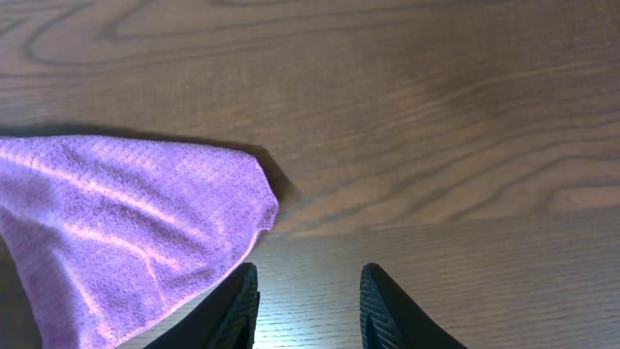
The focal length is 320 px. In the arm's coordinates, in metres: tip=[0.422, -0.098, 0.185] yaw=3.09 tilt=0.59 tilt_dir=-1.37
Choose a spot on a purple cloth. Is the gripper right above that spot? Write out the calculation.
Purple cloth: at (137, 217)
Where the gripper would land: (342, 241)
Error right in the image: about -0.191 m
Error up in the image: about 0.019 m
Image right, in the arm's axes = (cos(yaw), sin(yaw)) = (cos(3.09), sin(3.09)) = (-0.999, 0.052)
Image up, in the arm's axes = (-sin(yaw), cos(yaw)) = (-0.052, -0.999)
Move = error right * image right + error up * image up = -0.191 * (-0.999, 0.052) + 0.019 * (-0.052, -0.999) = (0.190, -0.029) m
Goal = tip + move = (0.422, -0.098) + (0.190, -0.029) = (0.612, -0.127) m
Length of the move = sqrt(0.190^2 + (-0.029)^2) = 0.192 m
Lined up (within 0.02 m)? 0.192 >= 0.02, so no
